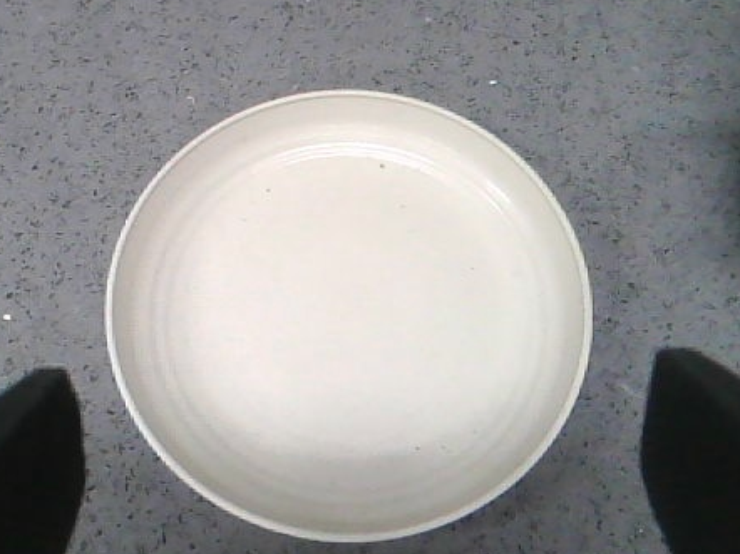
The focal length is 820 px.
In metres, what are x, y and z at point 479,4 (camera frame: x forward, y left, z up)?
(0.444, -0.060, 0.148)

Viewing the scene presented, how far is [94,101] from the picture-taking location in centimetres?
40.4

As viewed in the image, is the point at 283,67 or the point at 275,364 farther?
the point at 283,67

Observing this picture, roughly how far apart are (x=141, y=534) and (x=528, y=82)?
0.903 ft

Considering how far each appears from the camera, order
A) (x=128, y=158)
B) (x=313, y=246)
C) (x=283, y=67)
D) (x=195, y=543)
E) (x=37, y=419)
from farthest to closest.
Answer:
(x=283, y=67), (x=128, y=158), (x=313, y=246), (x=195, y=543), (x=37, y=419)

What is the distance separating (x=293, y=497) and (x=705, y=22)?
329mm

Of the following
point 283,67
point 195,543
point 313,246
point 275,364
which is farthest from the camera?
point 283,67

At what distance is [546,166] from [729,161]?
9.0 cm

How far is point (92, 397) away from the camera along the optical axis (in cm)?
34.1

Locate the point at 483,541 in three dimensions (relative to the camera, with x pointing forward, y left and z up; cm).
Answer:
(32.4, -4.2, -9.8)

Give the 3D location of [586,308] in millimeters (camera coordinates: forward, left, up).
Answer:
(338, -87, -12)

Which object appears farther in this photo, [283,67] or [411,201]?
[283,67]

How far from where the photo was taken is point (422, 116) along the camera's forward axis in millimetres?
378

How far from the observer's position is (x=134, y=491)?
326 mm

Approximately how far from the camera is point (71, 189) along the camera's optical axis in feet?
1.255

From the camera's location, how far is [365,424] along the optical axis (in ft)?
1.091

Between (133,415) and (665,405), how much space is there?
237mm

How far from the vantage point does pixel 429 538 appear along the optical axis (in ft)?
1.061

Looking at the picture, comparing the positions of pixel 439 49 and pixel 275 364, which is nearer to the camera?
pixel 275 364

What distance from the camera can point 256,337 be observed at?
1.132 ft

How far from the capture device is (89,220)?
375 mm

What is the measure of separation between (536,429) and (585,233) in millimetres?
106

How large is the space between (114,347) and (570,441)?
182 mm
